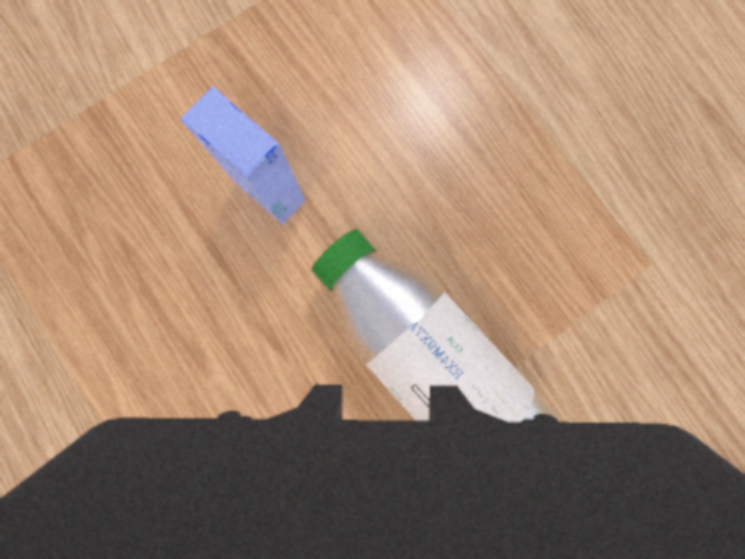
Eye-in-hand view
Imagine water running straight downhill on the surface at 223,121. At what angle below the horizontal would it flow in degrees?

0

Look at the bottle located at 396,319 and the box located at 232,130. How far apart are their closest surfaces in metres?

0.03

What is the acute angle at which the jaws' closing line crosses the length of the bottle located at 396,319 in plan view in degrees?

48

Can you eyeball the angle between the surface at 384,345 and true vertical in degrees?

58

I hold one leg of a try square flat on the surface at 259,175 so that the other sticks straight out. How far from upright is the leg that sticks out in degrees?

89

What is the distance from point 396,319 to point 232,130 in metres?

0.10

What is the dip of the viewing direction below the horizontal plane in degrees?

83

